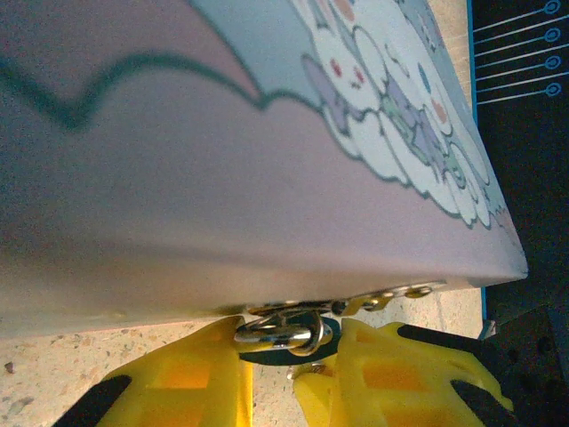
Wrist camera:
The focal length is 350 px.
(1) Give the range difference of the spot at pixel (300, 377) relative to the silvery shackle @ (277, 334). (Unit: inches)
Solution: 1.9
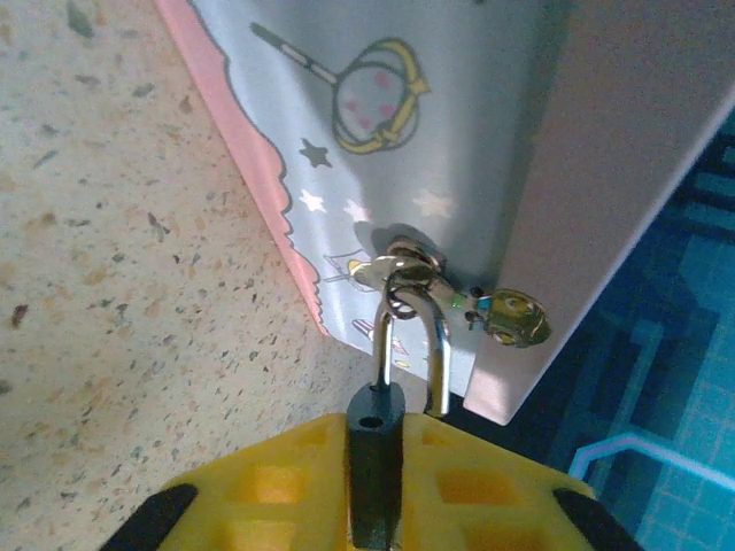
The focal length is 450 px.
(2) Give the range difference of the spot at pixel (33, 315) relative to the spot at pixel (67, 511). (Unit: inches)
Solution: -0.8
